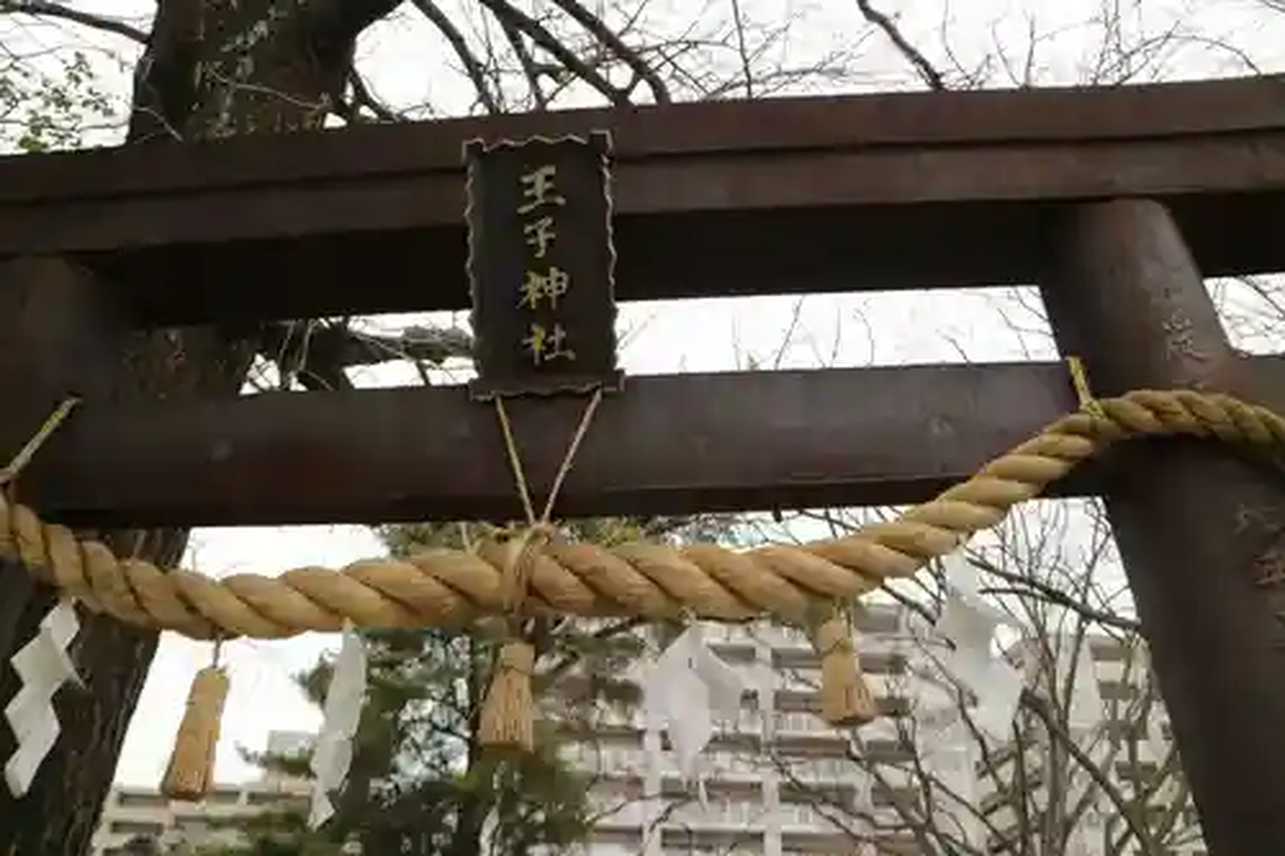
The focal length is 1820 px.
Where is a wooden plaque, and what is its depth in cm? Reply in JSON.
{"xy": [540, 266], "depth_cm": 408.9}
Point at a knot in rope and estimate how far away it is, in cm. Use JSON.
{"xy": [525, 564], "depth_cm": 348.6}
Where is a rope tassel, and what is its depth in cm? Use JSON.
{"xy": [196, 739], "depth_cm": 351.9}
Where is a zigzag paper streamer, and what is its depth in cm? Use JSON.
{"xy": [337, 726], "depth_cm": 365.1}
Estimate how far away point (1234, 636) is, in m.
3.577
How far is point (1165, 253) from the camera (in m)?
4.004
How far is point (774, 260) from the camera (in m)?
4.297
